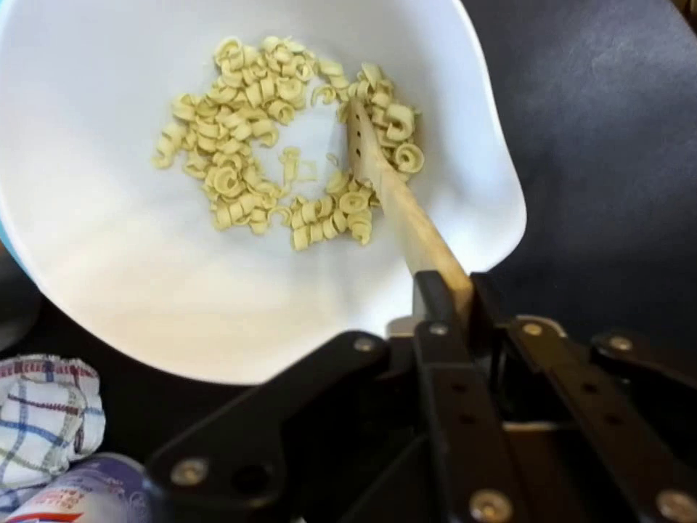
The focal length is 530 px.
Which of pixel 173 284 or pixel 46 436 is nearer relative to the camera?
pixel 173 284

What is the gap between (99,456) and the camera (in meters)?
0.514

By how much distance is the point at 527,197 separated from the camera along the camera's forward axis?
0.419 m

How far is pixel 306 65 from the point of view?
0.394 m

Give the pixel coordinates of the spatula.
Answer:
(411, 217)

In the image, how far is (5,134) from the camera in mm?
307

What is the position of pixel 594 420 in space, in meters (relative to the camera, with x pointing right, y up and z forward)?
(0.042, -0.027, 0.090)

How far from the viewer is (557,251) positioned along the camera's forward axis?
0.420 m

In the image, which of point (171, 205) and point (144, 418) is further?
point (144, 418)

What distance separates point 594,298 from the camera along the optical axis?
420 mm

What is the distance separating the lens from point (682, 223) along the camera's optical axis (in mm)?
401

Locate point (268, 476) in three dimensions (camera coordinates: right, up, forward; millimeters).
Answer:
(-13, -34, 85)

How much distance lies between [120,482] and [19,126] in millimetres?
329

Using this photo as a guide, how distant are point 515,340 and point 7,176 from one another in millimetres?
303

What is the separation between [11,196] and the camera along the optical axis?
30.7 centimetres

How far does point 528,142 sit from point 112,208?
310 mm

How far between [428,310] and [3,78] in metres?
0.289

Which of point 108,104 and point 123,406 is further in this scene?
point 123,406
